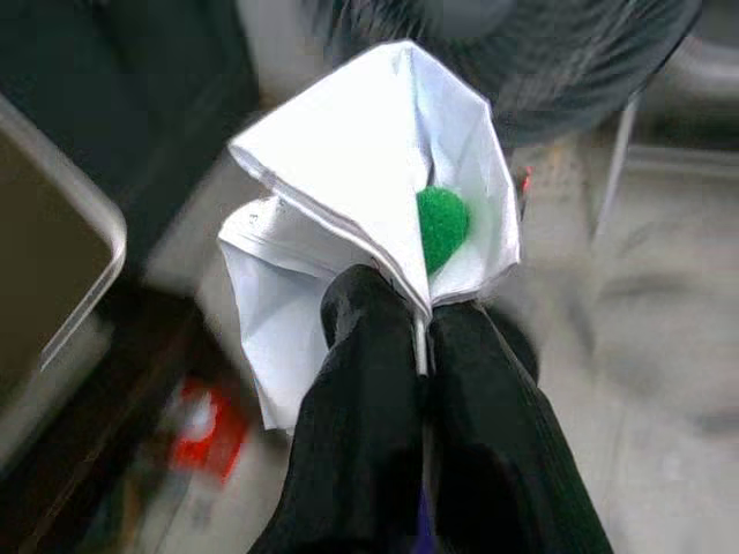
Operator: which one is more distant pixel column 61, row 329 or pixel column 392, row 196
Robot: pixel column 61, row 329
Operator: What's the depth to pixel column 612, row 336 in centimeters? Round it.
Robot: 85
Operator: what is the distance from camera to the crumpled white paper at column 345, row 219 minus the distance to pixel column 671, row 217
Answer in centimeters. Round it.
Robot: -90
